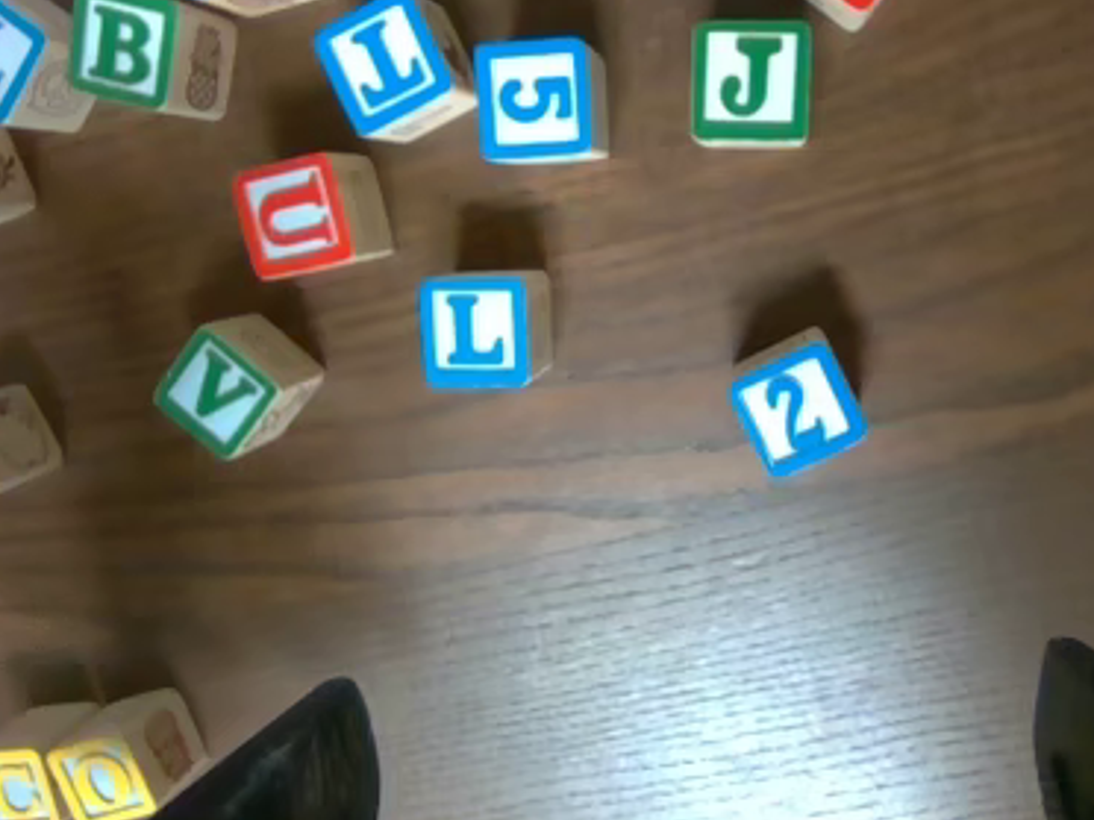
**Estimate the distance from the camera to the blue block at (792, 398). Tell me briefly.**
Close to 259 mm.

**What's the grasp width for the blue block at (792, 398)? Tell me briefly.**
30 mm wide.

